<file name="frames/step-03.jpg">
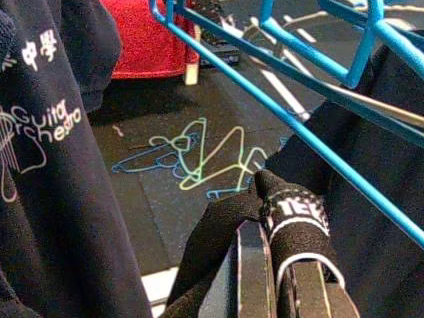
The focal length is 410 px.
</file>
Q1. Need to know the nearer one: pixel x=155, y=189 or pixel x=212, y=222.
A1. Pixel x=212, y=222.

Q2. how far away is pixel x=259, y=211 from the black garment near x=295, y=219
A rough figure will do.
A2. 14 mm.

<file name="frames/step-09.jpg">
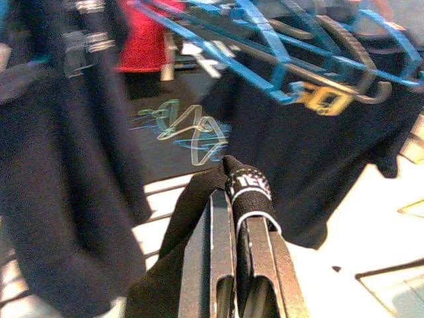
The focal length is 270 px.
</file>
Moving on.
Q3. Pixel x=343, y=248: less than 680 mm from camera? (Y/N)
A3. N.

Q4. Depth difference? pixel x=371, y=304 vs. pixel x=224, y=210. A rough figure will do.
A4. 834 mm.

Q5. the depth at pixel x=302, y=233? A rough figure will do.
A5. 853 mm.

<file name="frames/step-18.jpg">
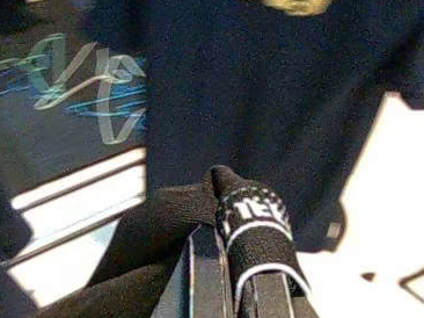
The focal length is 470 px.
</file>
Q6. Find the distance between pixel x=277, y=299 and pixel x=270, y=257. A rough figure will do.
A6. 9 mm.

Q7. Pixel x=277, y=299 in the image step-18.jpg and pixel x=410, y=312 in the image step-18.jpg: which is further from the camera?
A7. Pixel x=410, y=312 in the image step-18.jpg.

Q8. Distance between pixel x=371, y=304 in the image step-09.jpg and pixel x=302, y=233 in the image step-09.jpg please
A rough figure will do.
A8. 376 mm.

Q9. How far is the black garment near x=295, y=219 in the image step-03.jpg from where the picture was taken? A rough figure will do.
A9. 94 mm.

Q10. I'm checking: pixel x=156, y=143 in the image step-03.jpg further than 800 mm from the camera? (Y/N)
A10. Y.

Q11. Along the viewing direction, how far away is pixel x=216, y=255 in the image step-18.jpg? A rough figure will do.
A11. 87 mm.

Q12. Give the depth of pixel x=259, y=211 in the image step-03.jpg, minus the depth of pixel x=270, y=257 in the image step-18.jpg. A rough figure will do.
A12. 22 mm.

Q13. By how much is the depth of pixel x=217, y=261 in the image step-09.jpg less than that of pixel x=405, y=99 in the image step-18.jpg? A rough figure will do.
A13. 591 mm.

